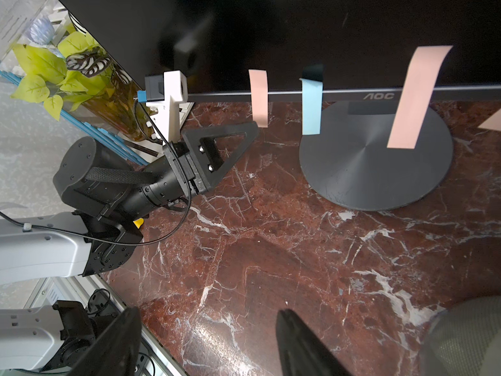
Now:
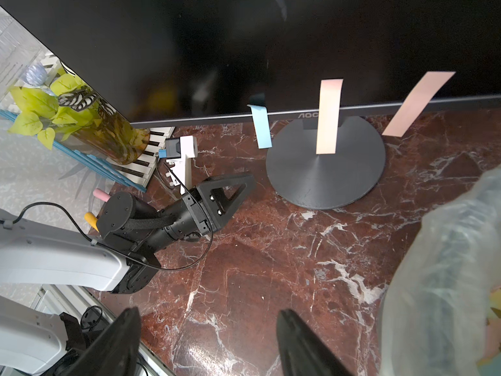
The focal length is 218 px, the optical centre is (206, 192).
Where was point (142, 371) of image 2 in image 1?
[149, 363]
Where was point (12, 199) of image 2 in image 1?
[18, 172]
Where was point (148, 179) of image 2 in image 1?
hidden
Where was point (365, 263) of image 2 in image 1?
[414, 278]
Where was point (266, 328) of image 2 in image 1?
hidden
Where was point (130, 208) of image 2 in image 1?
moved
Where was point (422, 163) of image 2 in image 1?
[500, 165]
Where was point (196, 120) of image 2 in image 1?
[228, 96]
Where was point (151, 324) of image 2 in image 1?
[161, 314]
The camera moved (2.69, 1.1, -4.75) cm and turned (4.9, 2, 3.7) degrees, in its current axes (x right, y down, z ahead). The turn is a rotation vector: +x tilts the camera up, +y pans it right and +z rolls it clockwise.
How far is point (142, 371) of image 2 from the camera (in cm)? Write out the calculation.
In image 1: (149, 363)
Lens distortion: small, but non-square pixels can throw off triangulation
Estimated depth: about 41.9 cm
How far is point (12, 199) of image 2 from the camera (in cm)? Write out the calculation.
In image 1: (18, 172)
Lens distortion: small
Corrected for the turn = (18, 172) rotated by (-4.9, -2, -3.7) degrees = (4, 203)
Parallax in x = 4 - 12 = -8 px, too small to triangulate
Estimated depth: about 53.9 cm
